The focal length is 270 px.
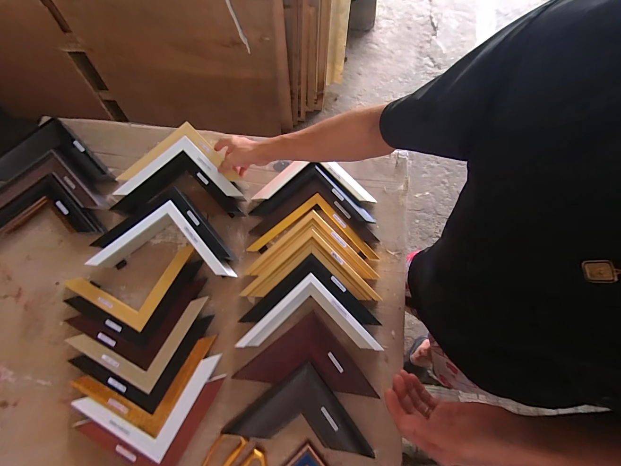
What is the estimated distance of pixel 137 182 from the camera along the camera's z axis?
601mm

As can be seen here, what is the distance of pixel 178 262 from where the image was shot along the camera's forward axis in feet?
1.889

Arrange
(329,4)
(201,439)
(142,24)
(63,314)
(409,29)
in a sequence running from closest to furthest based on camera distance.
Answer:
(201,439)
(63,314)
(142,24)
(329,4)
(409,29)

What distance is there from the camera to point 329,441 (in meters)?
0.497

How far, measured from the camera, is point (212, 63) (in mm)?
1162

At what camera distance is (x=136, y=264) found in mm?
586

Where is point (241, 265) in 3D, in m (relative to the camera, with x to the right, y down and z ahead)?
(-0.150, 0.071, 0.584)

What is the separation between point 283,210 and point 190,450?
494mm

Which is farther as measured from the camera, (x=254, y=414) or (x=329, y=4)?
(x=329, y=4)

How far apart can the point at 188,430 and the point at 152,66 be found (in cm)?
133.9

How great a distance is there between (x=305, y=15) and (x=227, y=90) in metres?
0.467

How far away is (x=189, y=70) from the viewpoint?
1.173 meters

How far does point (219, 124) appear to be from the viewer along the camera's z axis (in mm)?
1403

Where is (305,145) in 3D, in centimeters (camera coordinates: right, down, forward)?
(-0.9, -15.6, 47.8)

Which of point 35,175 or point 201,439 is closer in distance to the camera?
point 201,439

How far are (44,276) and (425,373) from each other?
1.425 meters

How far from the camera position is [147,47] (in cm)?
108.5

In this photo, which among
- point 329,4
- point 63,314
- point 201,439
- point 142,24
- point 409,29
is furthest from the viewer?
point 409,29

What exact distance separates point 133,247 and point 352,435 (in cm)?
59.2

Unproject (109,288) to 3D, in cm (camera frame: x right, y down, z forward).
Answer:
(-42.5, 11.8, 56.9)

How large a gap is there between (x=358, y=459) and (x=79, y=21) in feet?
5.374

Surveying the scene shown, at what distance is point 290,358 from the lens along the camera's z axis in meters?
0.534

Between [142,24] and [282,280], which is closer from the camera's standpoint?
[282,280]
